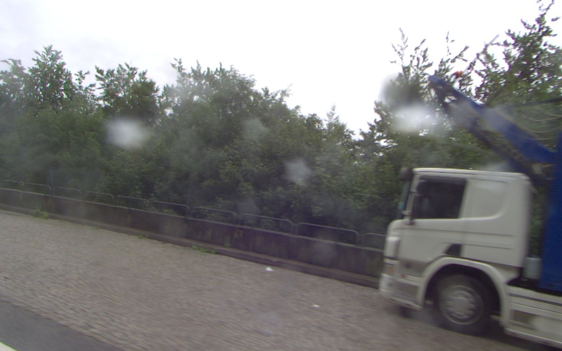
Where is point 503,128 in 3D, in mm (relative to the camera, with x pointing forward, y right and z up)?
(6629, 3500, 698)

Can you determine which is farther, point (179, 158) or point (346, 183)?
point (179, 158)

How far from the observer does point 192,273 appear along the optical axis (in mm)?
8439

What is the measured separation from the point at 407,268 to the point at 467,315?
1.20m

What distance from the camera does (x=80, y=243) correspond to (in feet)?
34.6

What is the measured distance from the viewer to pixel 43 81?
1543 inches

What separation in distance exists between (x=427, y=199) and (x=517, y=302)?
2.06 metres

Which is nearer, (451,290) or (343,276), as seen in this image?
(451,290)

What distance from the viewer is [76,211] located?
17094 millimetres

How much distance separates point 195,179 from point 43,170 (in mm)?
12532

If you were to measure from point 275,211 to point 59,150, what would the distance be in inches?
637

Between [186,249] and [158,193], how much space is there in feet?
25.1

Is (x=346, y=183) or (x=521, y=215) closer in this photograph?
(x=521, y=215)

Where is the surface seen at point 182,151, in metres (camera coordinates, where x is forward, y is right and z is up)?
(21.77, -5.18, 1.21)

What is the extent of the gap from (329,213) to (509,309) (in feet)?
31.0

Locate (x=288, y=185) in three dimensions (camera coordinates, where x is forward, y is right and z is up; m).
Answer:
(19.04, 0.33, -0.48)

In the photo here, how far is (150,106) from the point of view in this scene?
1208 inches

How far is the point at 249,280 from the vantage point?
28.0 ft

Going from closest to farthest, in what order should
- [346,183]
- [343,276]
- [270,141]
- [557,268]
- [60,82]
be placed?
[557,268] < [343,276] < [346,183] < [270,141] < [60,82]

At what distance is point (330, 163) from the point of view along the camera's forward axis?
16.6m

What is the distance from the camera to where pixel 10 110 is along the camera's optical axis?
130 feet

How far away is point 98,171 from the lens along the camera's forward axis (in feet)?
76.4

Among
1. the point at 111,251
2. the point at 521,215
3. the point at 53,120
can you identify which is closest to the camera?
the point at 521,215
